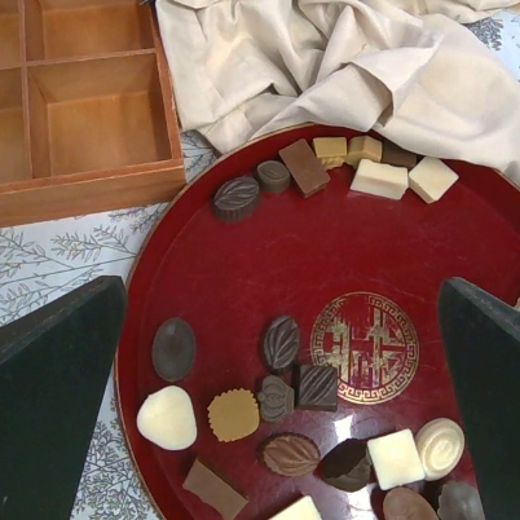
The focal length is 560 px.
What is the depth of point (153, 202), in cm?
37.0
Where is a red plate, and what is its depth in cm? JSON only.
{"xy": [353, 249], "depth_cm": 37.3}
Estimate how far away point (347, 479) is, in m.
0.305
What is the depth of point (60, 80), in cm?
36.7
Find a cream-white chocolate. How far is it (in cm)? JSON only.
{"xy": [441, 441], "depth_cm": 32.3}
